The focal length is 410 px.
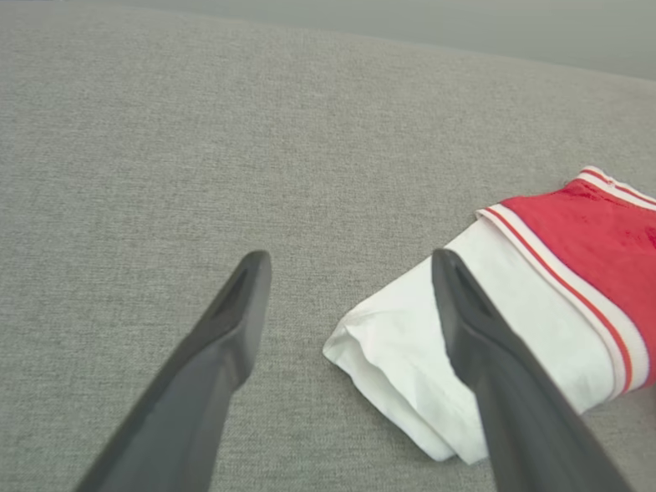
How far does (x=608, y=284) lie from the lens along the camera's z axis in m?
0.194

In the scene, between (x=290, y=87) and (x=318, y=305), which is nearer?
(x=318, y=305)

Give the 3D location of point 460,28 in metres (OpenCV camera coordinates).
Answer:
(0.193, -0.318, 0.581)

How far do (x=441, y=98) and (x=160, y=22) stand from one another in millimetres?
236

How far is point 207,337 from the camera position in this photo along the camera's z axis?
0.078 metres

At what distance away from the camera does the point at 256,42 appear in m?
0.325

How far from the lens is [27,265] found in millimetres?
185

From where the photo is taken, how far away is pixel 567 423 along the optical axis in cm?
6.0

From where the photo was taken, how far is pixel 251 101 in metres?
0.271

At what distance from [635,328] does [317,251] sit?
14.6 cm

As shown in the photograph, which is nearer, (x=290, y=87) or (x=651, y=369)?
(x=651, y=369)

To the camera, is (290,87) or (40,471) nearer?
(40,471)

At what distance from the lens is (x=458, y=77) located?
1.112 ft

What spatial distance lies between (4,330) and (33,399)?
0.034m

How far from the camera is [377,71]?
0.320 metres

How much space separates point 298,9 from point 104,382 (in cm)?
55.6

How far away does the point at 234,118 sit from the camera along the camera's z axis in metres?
0.258

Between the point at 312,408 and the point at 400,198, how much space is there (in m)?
0.127

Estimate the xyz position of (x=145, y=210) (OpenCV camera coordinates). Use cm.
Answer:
(-9.3, -1.8, 20.9)

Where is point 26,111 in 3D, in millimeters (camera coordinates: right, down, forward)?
(-179, -80, 239)

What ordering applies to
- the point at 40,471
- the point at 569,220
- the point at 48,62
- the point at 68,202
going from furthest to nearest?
the point at 48,62 > the point at 569,220 > the point at 68,202 > the point at 40,471

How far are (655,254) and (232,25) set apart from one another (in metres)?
0.351

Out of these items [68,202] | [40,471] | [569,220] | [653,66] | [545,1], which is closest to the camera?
[40,471]
